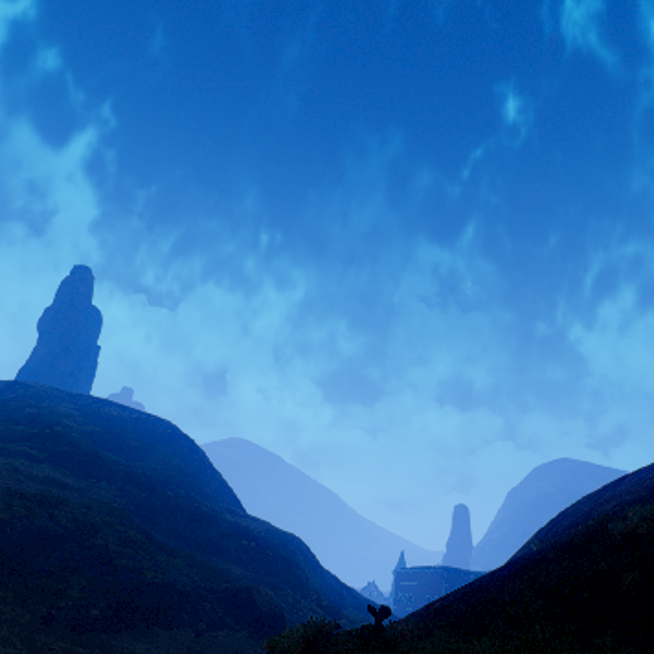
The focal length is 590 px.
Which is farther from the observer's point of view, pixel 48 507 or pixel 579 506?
pixel 48 507

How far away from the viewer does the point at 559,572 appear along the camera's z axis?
8431mm

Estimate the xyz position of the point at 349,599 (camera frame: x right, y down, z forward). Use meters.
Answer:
(2.61, 32.26, 67.46)

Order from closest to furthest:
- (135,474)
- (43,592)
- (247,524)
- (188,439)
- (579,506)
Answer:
(43,592) < (579,506) < (135,474) < (247,524) < (188,439)

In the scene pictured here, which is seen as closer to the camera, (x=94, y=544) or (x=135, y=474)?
(x=94, y=544)

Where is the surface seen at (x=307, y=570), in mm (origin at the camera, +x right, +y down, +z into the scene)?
(-2136, 25991, 60851)

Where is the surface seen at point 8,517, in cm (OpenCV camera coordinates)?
(-1676, 1000, 2931)

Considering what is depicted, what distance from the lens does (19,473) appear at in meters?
43.3

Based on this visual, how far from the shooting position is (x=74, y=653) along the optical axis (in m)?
19.1

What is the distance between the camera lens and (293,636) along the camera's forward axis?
28.7 ft

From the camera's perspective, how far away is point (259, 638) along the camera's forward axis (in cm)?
3296

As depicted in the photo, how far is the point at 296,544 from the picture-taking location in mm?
64815

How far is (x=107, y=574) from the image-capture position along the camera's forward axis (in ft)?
97.4

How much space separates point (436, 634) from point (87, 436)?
62546mm

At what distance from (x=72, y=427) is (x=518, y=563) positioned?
61.7 meters

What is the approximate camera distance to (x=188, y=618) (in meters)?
30.1

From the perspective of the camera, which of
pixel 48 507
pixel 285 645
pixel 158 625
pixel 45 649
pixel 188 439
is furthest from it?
pixel 188 439

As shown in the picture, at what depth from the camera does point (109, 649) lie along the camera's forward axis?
21522mm

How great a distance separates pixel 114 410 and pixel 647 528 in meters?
77.3

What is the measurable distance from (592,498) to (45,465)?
44.4 meters

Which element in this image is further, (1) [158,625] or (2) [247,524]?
(2) [247,524]

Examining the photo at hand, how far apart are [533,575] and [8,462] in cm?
4730

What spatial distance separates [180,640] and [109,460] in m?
35.7
